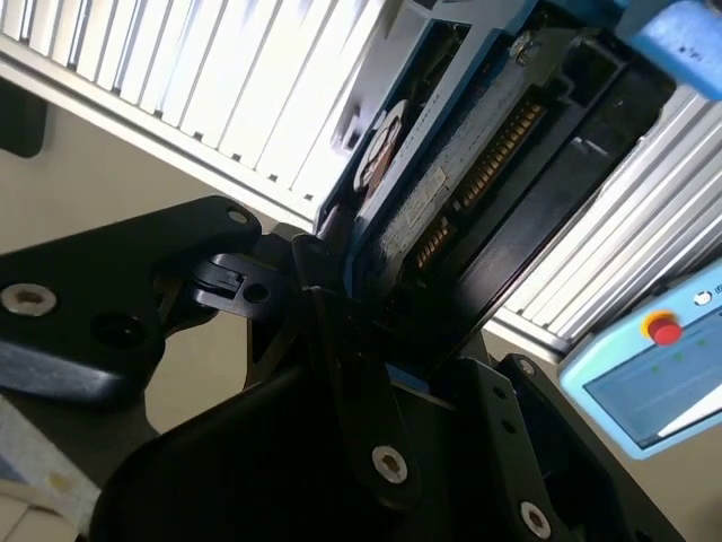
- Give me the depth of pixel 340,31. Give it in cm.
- It's about 38.1 cm away.
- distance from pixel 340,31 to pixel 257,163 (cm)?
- Just about 14.4 cm.
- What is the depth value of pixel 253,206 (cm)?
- Approximately 46.3 cm.
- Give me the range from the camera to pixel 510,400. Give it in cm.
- Close to 9.9 cm.
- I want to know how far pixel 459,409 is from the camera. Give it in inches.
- Depth: 3.9 in.
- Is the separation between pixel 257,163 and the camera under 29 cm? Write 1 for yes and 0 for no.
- 0
